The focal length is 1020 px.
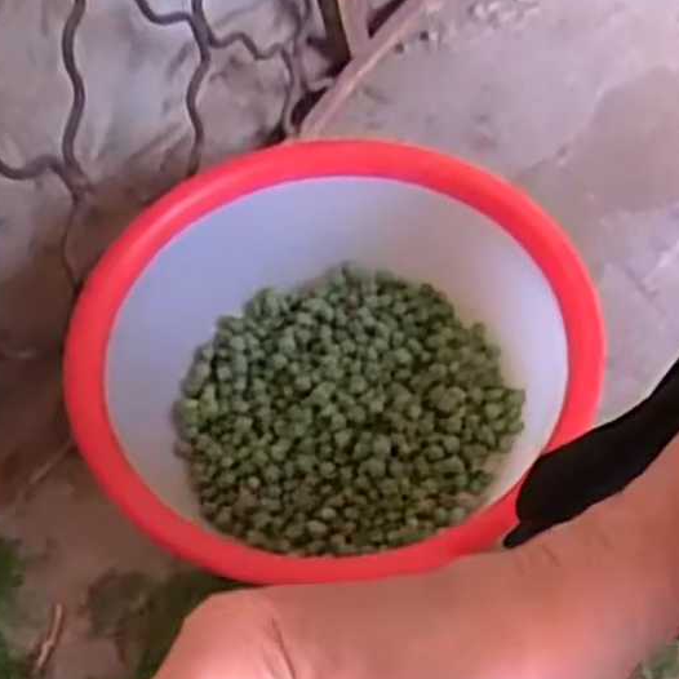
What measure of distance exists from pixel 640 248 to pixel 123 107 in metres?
0.45

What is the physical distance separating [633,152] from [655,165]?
0.95 inches

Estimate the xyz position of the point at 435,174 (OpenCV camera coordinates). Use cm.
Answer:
(7.6, -12.7, 81.0)

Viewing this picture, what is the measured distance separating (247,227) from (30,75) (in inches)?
7.18

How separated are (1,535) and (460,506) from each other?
1.108ft

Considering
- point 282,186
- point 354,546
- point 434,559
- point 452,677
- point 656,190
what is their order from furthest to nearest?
point 656,190 > point 282,186 > point 354,546 > point 434,559 > point 452,677

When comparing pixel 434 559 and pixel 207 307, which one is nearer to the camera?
pixel 434 559

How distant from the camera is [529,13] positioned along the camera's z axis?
41.95 inches

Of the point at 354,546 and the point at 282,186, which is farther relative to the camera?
the point at 282,186

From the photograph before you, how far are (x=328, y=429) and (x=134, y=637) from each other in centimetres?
20.6

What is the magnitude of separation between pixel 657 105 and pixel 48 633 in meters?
0.72

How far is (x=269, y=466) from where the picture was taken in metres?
0.78

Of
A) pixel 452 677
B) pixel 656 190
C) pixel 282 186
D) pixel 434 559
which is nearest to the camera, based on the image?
pixel 452 677

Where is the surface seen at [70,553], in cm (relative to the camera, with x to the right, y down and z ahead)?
(-19.9, 16.1, 78.1)

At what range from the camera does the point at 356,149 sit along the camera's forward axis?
32.44 inches

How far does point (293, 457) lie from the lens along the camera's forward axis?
2.550 ft

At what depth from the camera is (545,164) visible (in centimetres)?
96.8

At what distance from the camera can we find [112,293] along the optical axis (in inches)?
30.87

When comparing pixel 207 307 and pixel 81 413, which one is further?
pixel 207 307

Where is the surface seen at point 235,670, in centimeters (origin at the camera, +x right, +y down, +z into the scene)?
(-2.1, 6.7, 20.4)

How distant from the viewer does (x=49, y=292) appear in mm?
871

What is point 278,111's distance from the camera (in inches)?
38.46

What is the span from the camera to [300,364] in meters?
0.82
